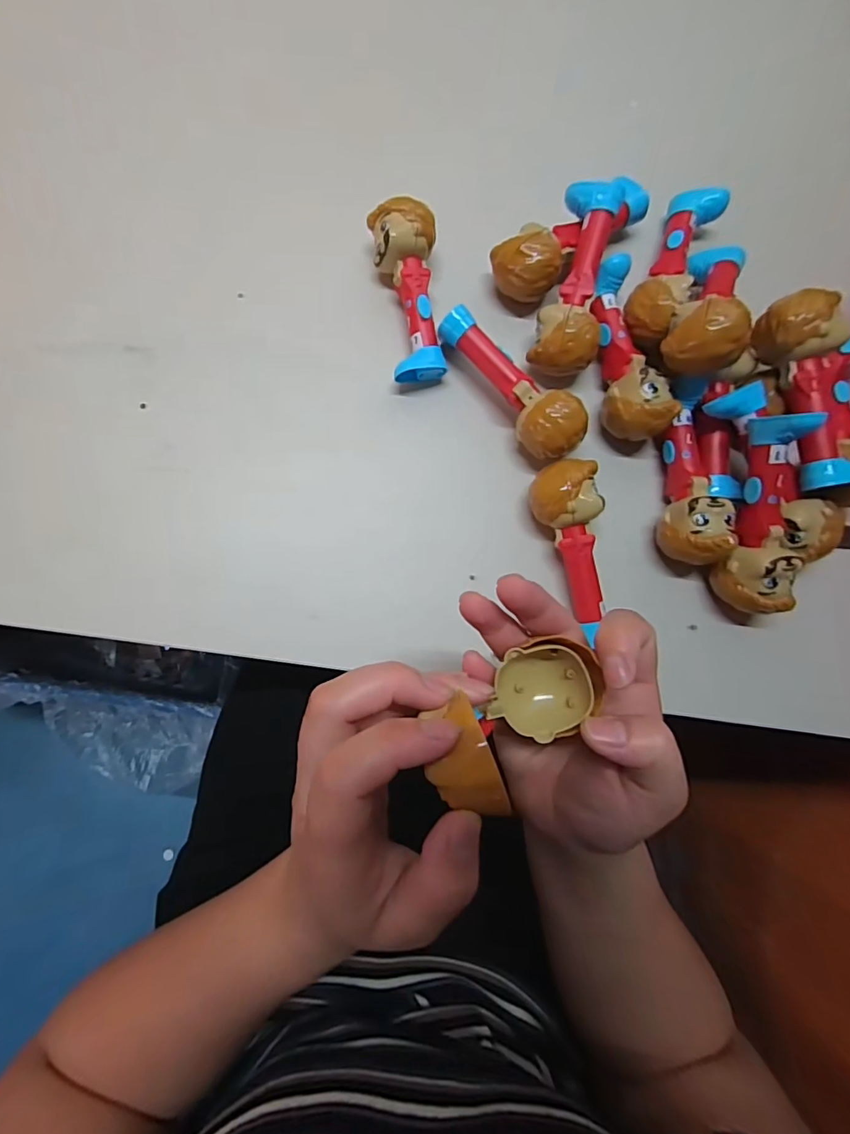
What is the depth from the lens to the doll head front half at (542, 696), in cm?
21.5
